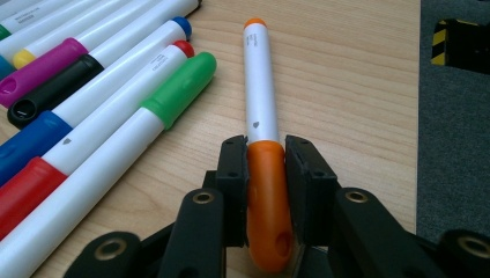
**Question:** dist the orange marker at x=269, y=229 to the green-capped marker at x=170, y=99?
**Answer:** 75mm

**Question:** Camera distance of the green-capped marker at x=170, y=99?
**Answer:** 118mm

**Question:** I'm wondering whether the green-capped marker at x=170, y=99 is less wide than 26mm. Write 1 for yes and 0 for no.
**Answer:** 1

